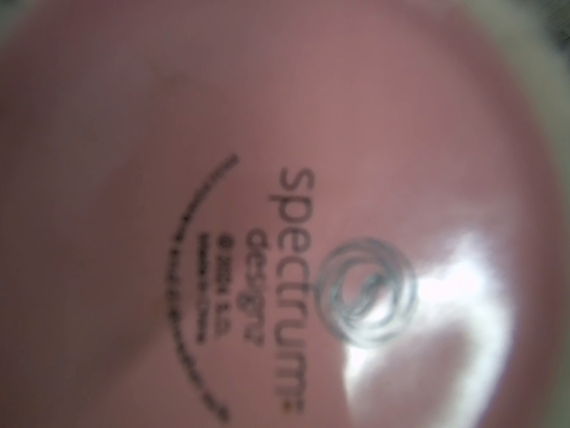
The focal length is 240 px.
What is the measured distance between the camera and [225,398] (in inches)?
2.50

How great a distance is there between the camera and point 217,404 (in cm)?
6.3

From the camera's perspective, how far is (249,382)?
66 millimetres

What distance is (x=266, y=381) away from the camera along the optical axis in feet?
0.233

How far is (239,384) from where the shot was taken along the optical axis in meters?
0.065
